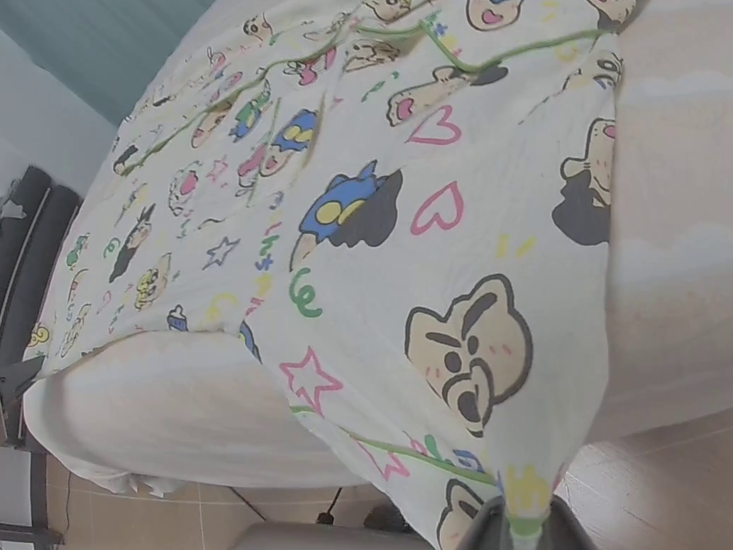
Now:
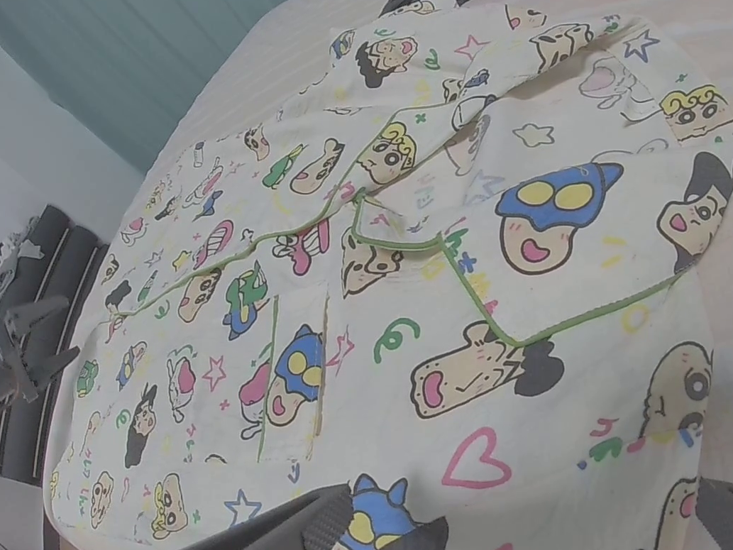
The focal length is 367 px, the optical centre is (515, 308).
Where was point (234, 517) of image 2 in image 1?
[212, 259]
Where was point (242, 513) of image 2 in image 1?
[220, 253]
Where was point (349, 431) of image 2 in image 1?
[332, 148]
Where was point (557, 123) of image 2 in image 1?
out of view
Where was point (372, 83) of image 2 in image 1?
out of view
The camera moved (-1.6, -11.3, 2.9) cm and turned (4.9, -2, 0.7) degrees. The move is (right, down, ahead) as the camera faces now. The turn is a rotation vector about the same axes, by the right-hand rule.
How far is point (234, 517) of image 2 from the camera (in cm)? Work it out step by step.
Match in image 1: (212, 259)
Lens distortion: too large to triangulate
Depth by eye ≈ 13.8 cm
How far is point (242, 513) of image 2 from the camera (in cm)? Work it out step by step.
Match in image 1: (220, 253)
Lens distortion: too large to triangulate
Depth by eye ≈ 13.8 cm
